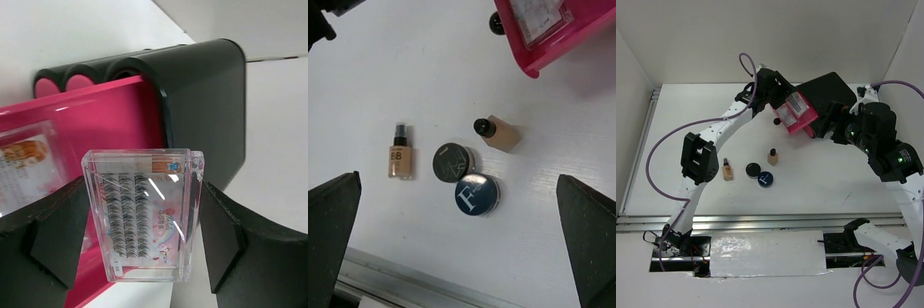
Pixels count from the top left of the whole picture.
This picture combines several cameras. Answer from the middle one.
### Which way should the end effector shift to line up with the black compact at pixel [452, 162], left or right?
Left

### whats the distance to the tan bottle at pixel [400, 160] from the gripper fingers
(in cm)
44.3 cm

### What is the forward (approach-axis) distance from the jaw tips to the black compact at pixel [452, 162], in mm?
233 mm

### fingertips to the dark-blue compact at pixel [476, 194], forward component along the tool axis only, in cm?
18.0 cm

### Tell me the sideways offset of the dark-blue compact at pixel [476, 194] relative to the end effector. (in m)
0.014 m right

